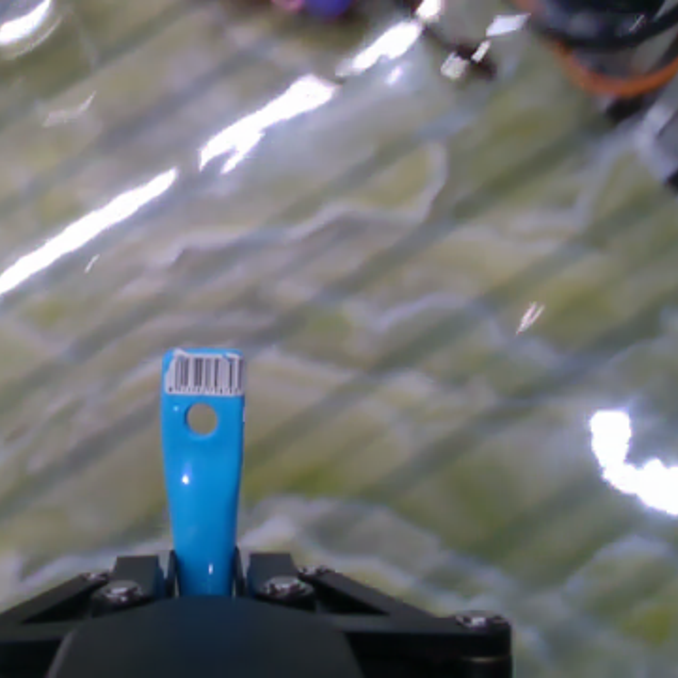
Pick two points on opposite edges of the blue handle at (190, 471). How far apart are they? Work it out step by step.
Real span ≈ 1.4 cm
Edges: (164, 471), (240, 471)
Span in pixels = 240 - 164 = 76 px
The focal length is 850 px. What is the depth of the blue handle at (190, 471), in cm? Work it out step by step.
Depth = focal length · real span / span in pixels = 850 · 1.4 / 76 = 15.7 cm
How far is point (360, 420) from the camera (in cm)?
35.0
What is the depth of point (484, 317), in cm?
35.5
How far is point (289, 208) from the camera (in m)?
0.377
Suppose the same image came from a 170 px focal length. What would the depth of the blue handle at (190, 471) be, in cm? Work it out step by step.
Depth = focal length · real span / span in pixels = 170 · 1.4 / 76 = 3.1 cm
